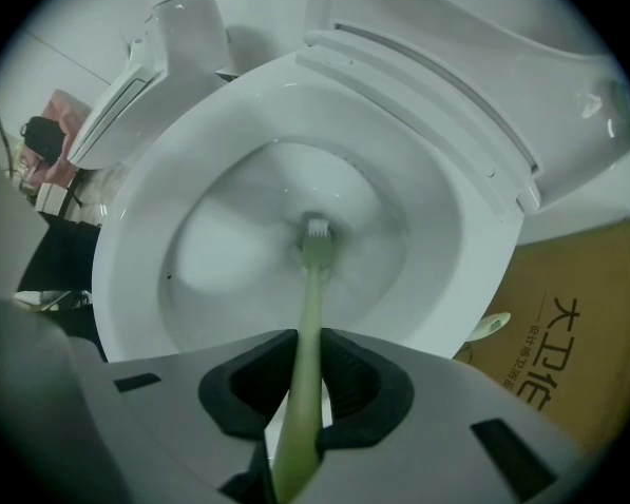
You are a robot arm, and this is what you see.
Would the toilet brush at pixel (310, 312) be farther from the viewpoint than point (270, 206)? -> No.
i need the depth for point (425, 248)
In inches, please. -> Approximately 5.3 in.
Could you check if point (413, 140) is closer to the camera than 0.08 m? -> No.
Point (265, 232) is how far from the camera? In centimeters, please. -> Approximately 30.4 cm.
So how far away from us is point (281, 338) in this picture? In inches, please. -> Approximately 3.6 in.
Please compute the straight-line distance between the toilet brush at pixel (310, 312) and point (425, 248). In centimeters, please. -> Approximately 12.0 cm.
